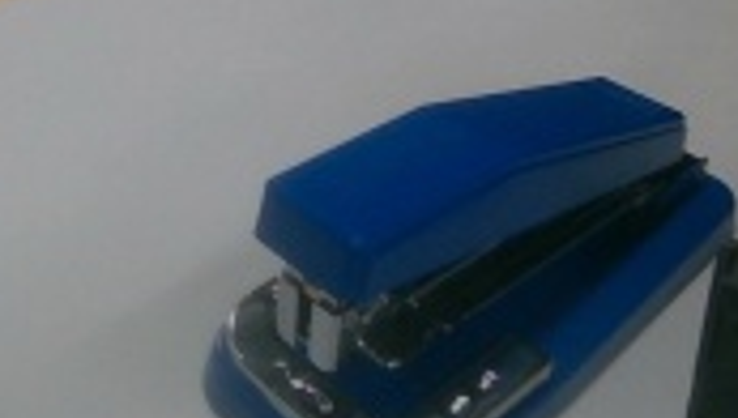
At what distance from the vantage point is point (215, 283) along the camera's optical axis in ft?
0.716

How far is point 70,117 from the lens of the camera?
0.870ft

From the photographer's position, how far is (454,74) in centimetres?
29.9

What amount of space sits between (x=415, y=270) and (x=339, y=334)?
0.017m

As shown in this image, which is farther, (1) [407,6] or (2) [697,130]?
(1) [407,6]

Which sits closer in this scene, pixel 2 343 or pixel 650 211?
pixel 2 343

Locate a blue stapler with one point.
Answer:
(471,292)

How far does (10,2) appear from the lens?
1.039 ft

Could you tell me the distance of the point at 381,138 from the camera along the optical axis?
0.171 metres

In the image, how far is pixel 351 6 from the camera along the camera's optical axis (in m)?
0.330

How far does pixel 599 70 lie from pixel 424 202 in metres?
0.164

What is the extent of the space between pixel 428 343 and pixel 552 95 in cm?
6.2

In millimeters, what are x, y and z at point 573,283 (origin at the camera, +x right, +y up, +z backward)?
(42, -16, -210)

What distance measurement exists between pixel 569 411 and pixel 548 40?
15.3 centimetres

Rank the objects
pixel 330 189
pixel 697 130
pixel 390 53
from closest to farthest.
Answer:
pixel 330 189
pixel 697 130
pixel 390 53

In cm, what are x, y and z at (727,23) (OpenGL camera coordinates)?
(11.5, 6.1, -33.5)

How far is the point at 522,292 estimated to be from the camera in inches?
7.94

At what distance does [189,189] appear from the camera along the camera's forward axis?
0.802 ft
